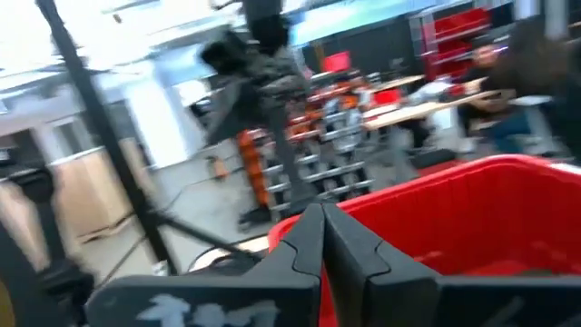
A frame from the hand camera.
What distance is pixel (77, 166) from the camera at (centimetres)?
352.3 centimetres
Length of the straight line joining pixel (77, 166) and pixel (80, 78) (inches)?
143.8 inches
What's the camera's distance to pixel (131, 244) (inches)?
130.8 inches
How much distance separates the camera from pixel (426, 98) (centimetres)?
258.4 centimetres
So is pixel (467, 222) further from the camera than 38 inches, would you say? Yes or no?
No
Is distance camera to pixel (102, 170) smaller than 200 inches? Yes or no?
Yes
